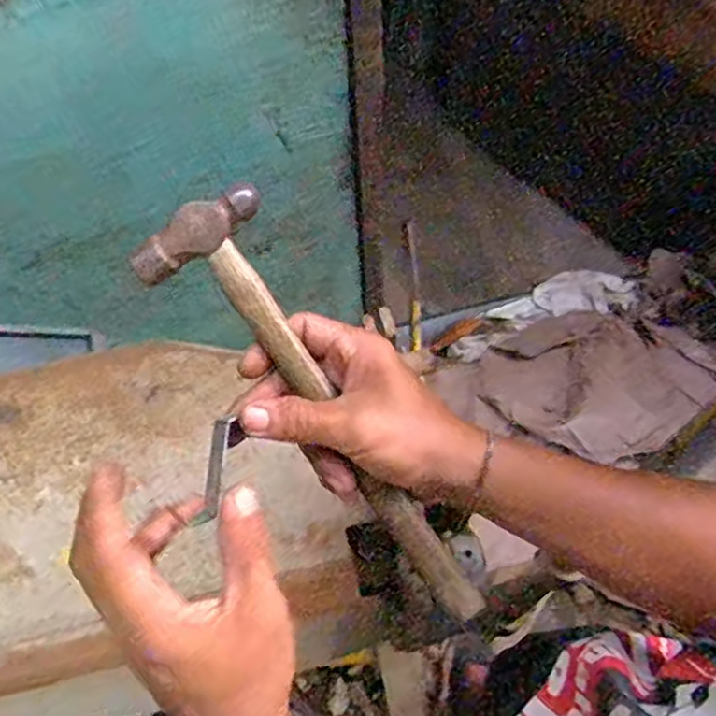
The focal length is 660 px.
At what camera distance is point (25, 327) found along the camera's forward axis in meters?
1.172

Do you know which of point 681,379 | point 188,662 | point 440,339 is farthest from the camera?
point 440,339

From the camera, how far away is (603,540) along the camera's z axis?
384mm

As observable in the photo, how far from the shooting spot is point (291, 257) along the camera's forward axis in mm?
1147

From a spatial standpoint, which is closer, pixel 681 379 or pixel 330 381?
pixel 330 381

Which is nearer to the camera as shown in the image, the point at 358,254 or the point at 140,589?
the point at 140,589

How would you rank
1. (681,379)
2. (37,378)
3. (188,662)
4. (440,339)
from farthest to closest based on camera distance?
(440,339), (681,379), (37,378), (188,662)

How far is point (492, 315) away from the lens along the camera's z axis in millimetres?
1627

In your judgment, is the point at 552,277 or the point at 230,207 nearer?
the point at 230,207

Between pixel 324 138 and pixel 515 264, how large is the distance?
0.803 metres

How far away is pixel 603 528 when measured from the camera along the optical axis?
0.384 metres

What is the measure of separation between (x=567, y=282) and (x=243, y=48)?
41.54 inches

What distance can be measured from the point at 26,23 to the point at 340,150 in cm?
45.1

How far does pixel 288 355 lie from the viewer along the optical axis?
1.229 feet

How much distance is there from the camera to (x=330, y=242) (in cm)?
115.4

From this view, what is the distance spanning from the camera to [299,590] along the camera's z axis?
0.670 meters

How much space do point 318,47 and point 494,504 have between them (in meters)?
0.713

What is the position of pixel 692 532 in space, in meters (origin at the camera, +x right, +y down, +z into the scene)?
(0.192, 0.100, 0.379)

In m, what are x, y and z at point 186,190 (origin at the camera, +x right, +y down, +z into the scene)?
(-0.268, -0.262, 1.031)

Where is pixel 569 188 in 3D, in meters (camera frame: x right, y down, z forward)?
(0.519, -0.416, 1.615)

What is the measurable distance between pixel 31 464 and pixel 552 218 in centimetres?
138.4

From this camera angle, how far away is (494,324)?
1628mm

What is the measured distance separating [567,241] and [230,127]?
995 millimetres
